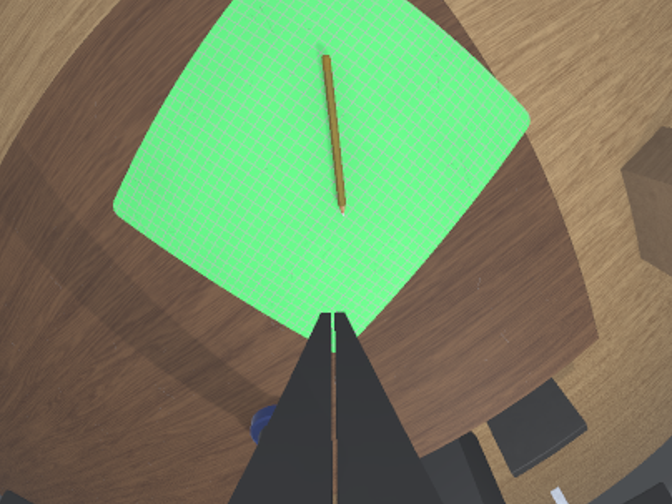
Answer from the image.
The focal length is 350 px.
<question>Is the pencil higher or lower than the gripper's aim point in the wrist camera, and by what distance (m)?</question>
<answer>0.035m up</answer>
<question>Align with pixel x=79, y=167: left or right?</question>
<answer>Left</answer>
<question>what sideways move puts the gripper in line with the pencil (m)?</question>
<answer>0.004m to the right</answer>
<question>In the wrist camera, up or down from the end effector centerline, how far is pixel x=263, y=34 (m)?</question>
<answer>0.126m up</answer>
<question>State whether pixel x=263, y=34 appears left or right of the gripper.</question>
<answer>Left</answer>
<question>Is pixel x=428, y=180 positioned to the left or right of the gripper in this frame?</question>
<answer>Right</answer>
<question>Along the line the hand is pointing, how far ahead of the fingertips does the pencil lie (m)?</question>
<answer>0.223m</answer>
